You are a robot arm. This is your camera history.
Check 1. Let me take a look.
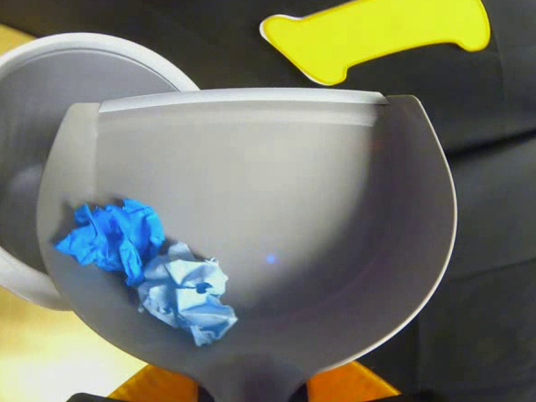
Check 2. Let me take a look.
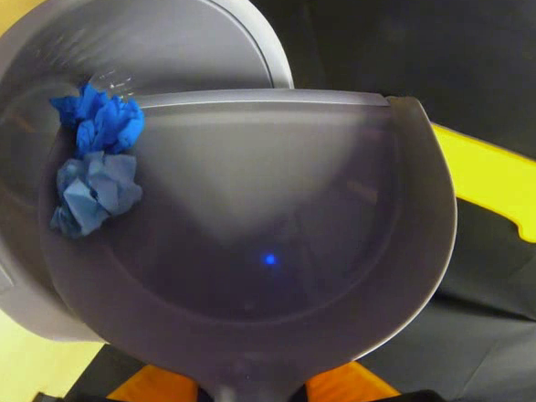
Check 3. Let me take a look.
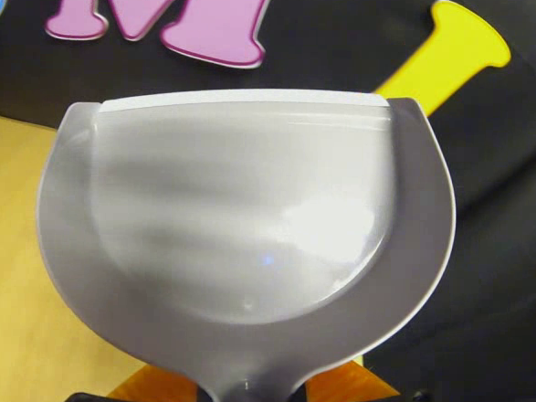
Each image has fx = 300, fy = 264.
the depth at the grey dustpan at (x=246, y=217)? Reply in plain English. It's about 147 millimeters away.
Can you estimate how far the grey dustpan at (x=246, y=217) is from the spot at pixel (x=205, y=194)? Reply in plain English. I'd say 25 millimeters.
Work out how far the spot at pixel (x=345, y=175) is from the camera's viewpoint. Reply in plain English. About 153 millimeters from the camera.
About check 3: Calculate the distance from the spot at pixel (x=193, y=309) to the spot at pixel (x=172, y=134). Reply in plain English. Best guess: 104 millimeters.
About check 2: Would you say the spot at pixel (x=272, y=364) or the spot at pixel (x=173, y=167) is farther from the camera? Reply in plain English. The spot at pixel (x=173, y=167) lies farther out.
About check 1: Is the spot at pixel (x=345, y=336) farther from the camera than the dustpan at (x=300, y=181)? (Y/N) N
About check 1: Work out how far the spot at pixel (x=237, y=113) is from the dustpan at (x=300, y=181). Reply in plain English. Straight line: 52 millimeters.
